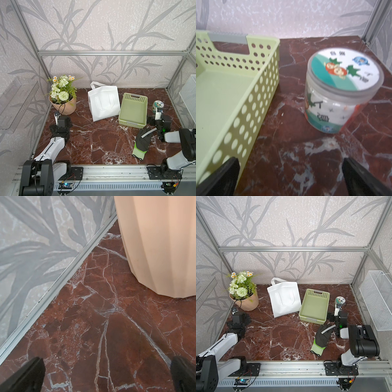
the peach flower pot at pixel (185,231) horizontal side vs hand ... right
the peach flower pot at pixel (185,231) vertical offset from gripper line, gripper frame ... up 78 mm
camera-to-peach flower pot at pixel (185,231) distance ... 98 mm
